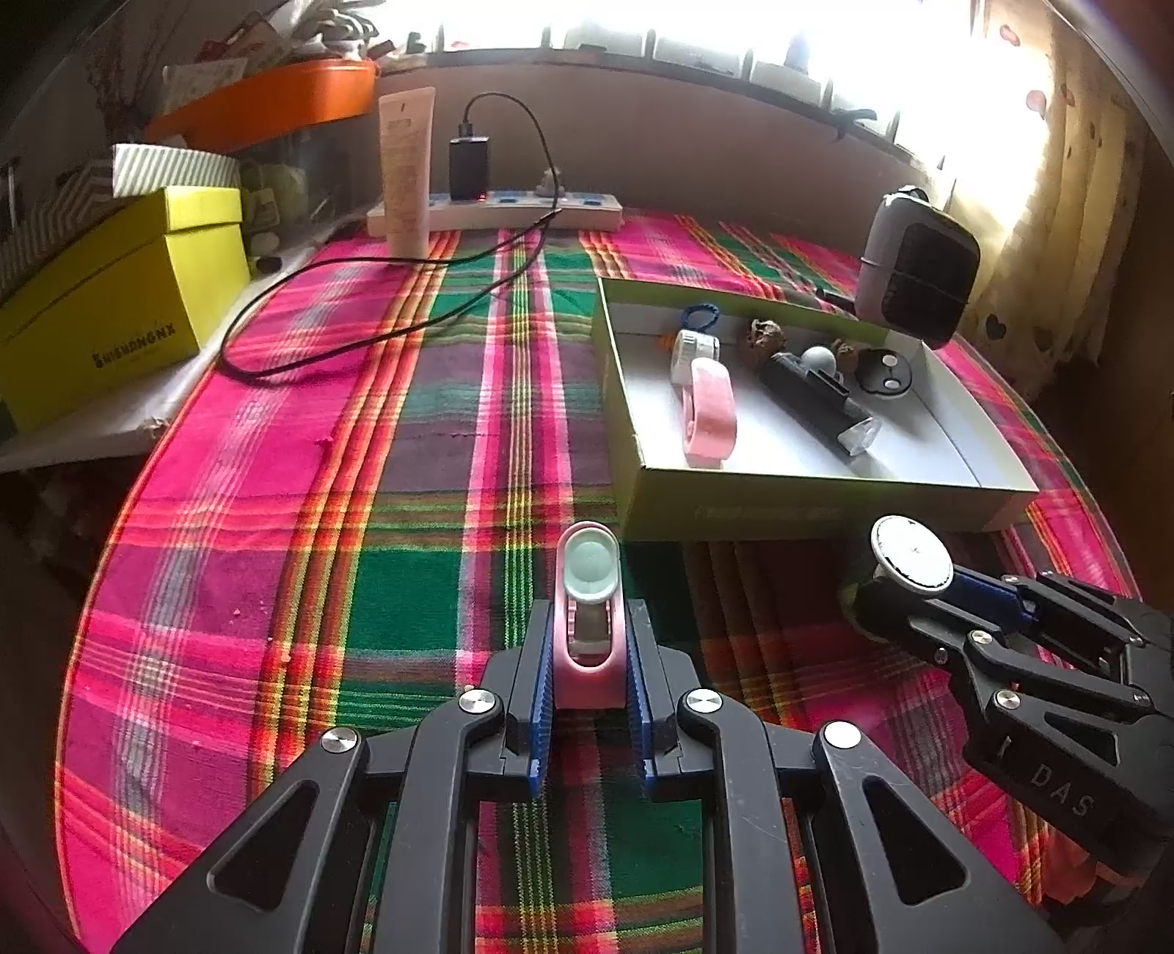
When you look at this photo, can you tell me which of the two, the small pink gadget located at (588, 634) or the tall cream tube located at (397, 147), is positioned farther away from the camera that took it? the tall cream tube
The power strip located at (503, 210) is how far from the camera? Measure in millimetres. about 362 millimetres
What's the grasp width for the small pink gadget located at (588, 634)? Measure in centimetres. about 1.7 centimetres
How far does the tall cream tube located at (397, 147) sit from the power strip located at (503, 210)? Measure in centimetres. about 14.2 centimetres
